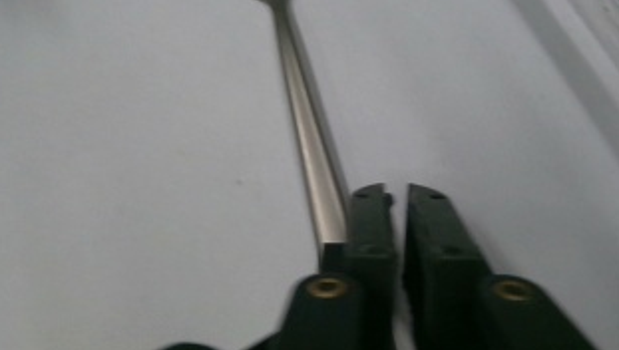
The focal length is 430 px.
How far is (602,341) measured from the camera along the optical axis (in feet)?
0.321

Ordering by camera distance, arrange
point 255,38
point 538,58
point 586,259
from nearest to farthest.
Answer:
point 586,259 → point 538,58 → point 255,38

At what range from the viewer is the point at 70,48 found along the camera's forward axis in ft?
0.523

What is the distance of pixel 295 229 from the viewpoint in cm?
12.2

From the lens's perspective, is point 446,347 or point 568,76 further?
point 568,76

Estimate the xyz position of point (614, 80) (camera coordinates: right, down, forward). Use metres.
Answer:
(0.089, -0.028, 0.118)

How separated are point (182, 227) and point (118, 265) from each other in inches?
0.82

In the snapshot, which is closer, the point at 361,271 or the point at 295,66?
the point at 361,271

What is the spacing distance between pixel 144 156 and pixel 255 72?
0.142 ft

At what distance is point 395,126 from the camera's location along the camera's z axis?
12.6 cm

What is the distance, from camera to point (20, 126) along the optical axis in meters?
0.152

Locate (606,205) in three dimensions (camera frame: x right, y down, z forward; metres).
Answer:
(0.079, 0.008, 0.107)

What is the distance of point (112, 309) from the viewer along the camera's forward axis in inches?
4.91

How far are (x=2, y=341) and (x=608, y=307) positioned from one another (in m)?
0.163

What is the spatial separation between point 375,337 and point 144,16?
139 millimetres

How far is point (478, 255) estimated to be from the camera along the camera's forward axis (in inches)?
2.73

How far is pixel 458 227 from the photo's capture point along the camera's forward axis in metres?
0.079

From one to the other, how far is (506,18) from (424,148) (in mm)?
51

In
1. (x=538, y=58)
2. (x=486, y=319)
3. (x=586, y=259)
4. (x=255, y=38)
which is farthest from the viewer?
(x=255, y=38)

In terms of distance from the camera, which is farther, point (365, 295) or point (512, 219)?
point (512, 219)

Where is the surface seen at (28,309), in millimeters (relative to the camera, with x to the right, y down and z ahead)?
(-79, 38, 130)

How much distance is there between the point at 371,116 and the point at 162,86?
69 millimetres

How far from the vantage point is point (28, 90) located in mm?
157
